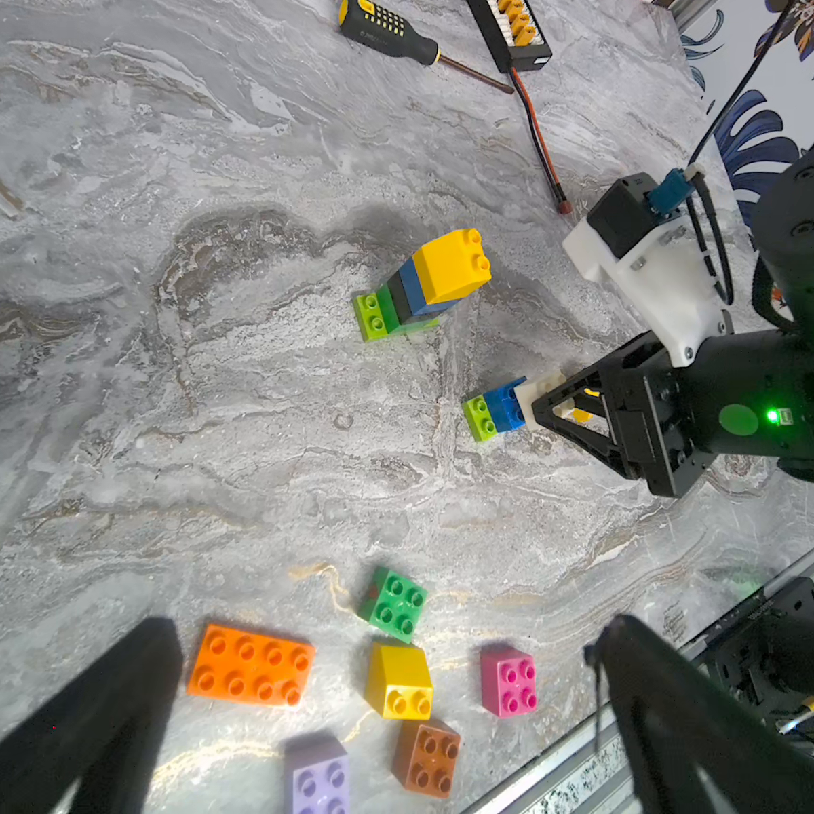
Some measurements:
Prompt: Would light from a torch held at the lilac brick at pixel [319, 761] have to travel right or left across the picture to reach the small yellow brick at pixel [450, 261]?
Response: right

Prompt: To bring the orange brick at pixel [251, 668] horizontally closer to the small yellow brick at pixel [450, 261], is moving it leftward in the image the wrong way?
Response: yes

